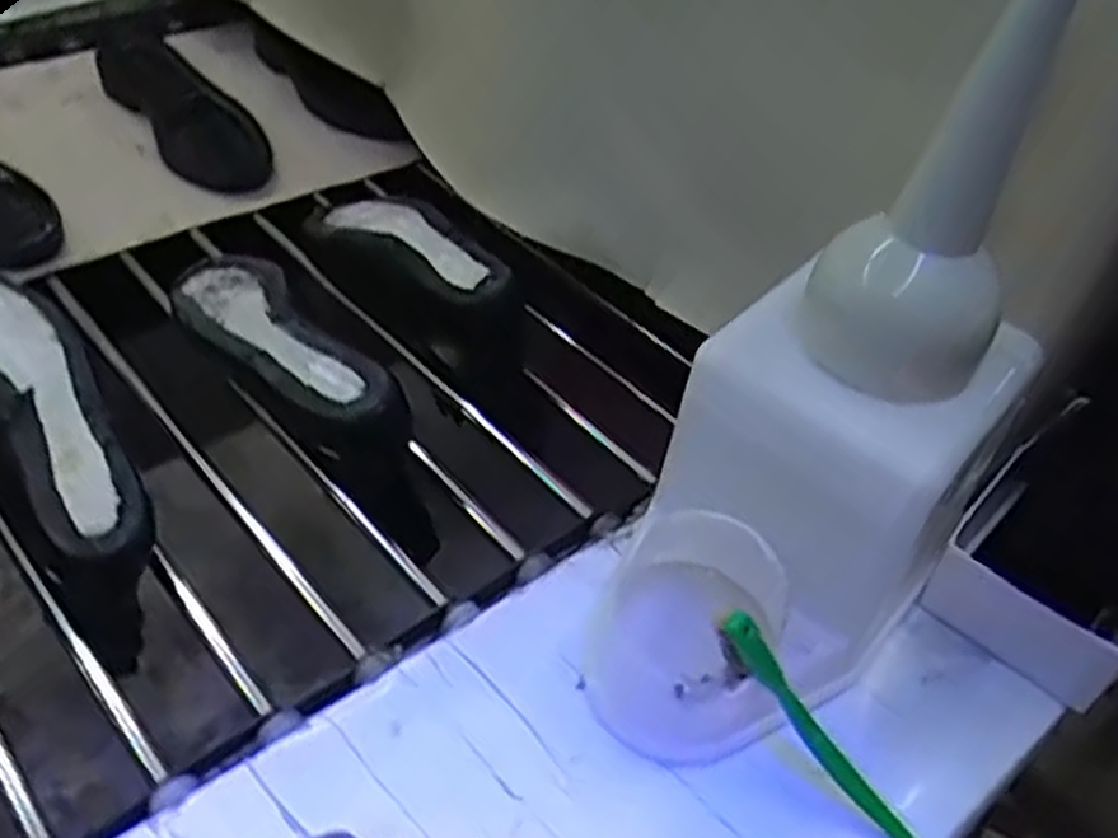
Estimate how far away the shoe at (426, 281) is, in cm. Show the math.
Opposite edges: (328, 206), (519, 367)
Physical size parallel to the image plane ≈ 18.8 cm
Apparent size = √((519 − 328)² + (367 − 206)²) = 250 px
Focal length ≈ 1010 px
Distance from the camera = focal length × physical size ÷ apparent size = 1010 × 18.8 ÷ 250 = 76.0 cm
